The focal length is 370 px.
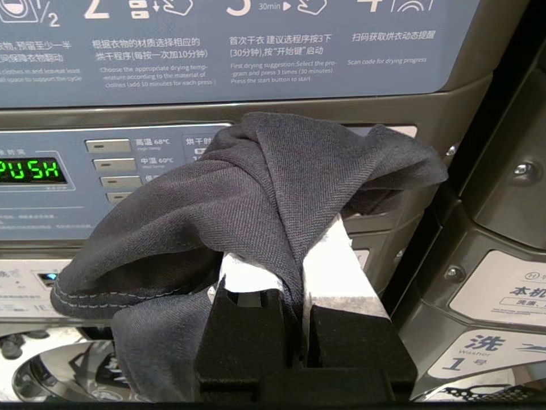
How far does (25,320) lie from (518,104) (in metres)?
0.50

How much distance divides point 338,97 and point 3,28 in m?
0.17

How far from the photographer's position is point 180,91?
7.96 inches

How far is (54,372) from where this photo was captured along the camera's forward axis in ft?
1.87

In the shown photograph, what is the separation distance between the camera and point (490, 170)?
303mm

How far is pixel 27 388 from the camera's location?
1.912 feet

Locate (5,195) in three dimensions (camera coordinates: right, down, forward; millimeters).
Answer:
(-186, -7, 247)

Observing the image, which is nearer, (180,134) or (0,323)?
(180,134)

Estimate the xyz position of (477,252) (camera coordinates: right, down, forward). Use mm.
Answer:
(186, 43, 349)

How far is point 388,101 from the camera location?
22.5cm

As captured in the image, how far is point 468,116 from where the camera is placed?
0.26 metres

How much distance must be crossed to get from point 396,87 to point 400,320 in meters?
0.36

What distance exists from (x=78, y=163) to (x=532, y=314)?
1.439ft

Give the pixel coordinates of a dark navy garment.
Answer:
(238, 188)

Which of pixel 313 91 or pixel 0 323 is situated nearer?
pixel 313 91

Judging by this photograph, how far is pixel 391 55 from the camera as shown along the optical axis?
20.3cm

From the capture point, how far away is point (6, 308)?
36.7 centimetres

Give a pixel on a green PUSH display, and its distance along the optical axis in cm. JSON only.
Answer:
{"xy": [24, 169], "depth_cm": 23.4}
